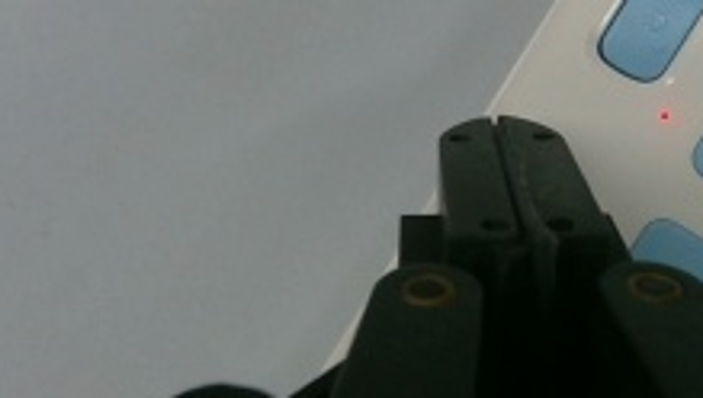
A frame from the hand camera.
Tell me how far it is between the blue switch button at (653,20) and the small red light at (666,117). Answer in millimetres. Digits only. 16
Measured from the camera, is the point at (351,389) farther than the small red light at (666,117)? no
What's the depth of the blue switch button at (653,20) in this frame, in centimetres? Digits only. 10.3
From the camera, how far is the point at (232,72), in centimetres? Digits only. 16.5
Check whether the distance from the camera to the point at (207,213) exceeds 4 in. yes
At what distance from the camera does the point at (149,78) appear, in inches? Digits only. 6.9
